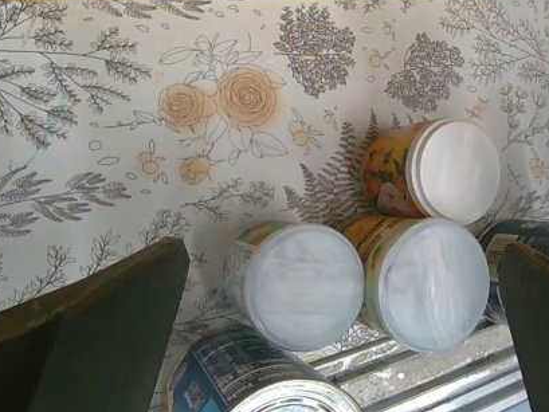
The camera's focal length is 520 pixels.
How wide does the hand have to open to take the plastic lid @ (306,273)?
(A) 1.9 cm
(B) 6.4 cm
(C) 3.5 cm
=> (B) 6.4 cm
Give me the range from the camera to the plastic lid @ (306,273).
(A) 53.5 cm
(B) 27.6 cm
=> (B) 27.6 cm
